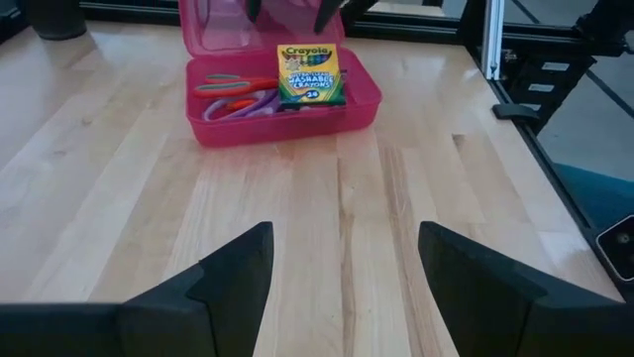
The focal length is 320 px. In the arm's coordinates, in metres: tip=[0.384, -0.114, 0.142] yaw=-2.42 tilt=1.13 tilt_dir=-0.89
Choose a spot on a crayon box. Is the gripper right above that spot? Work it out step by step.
Crayon box: at (309, 75)
Going straight down, the gripper lands: below the picture
Gap right in the picture: about -0.015 m
Gap up in the picture: about 0.280 m
Picture right, in the arm's axes = (cos(yaw), sin(yaw)) = (cos(-2.42), sin(-2.42)) = (-0.751, -0.661)
Picture up, in the arm's axes = (-sin(yaw), cos(yaw)) = (0.661, -0.751)
Move = gap right * picture right + gap up * picture up = -0.015 * (-0.751, -0.661) + 0.280 * (0.661, -0.751) = (0.196, -0.200) m
Target = tip + move = (0.384, -0.114) + (0.196, -0.200) = (0.580, -0.314) m
Distance to move = sqrt(0.196^2 + (-0.200)^2) = 0.280 m
Lined up (within 0.02 m)? 0.280 >= 0.02, so no
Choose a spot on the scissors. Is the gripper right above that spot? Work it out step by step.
Scissors: at (238, 90)
Going straight down, the gripper lands: below the picture
Gap right in the picture: about -0.095 m
Gap up in the picture: about 0.267 m
Picture right, in the arm's axes = (cos(yaw), sin(yaw)) = (cos(-2.42), sin(-2.42)) = (-0.751, -0.661)
Picture up, in the arm's axes = (-sin(yaw), cos(yaw)) = (0.661, -0.751)
Move = gap right * picture right + gap up * picture up = -0.095 * (-0.751, -0.661) + 0.267 * (0.661, -0.751) = (0.248, -0.138) m
Target = tip + move = (0.384, -0.114) + (0.248, -0.138) = (0.632, -0.252) m
Distance to move = sqrt(0.248^2 + (-0.138)^2) = 0.284 m
Lined up (within 0.02 m)? 0.284 >= 0.02, so no
